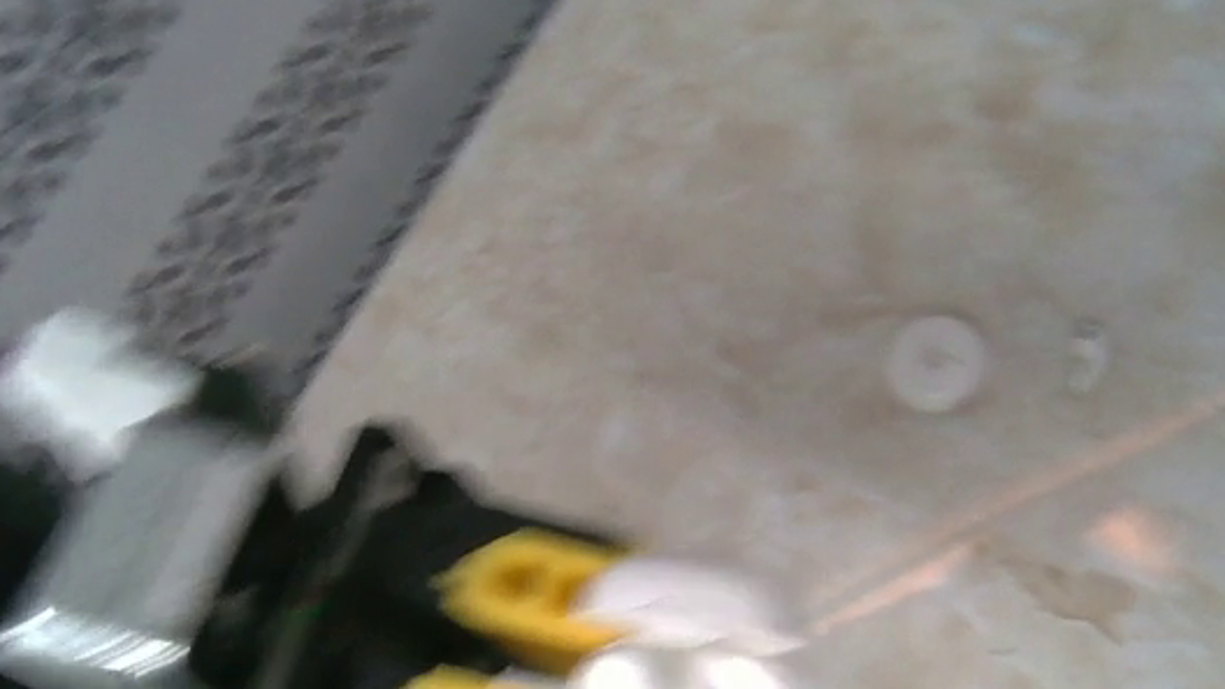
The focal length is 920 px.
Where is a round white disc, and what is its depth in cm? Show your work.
Location: (933, 358)
Opposite edges: (912, 409), (958, 318)
Size in pixels = √((958 − 912)² + (409 − 318)²) = 102 px
True size ≈ 5.0 cm
Depth = focal length × true size / size in pixels = 920 × 5.0 / 102 = 45.1 cm
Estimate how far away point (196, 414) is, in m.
0.16
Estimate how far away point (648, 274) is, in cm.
55.8
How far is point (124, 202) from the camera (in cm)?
56.7
